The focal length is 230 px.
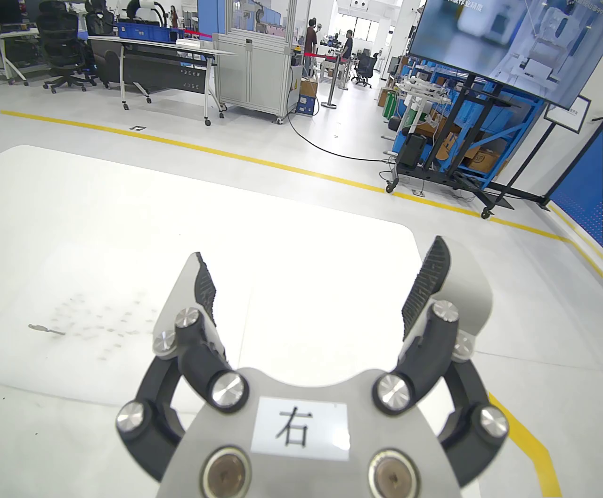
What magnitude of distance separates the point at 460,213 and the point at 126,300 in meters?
2.41

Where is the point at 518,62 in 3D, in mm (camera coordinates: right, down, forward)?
(1520, -1239, 1448)

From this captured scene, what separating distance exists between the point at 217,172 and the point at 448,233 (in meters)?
1.96

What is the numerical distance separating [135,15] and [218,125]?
2.13m

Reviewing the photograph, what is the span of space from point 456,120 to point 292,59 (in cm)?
211.2

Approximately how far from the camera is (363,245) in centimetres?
43.8

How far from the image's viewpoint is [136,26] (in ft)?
7.07

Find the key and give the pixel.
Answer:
(45,329)

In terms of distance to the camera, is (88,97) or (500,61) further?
(88,97)

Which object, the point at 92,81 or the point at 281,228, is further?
the point at 92,81

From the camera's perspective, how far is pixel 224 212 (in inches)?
17.26

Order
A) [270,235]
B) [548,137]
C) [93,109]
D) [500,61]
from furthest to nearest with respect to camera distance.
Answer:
[93,109], [548,137], [500,61], [270,235]

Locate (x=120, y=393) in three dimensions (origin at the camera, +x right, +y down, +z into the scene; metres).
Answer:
(-0.192, 0.162, 0.213)

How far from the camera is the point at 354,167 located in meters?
2.43

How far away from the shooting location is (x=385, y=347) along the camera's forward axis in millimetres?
300

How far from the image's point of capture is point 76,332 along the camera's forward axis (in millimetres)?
242

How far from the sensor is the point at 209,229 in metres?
0.40

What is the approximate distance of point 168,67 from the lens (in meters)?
2.51
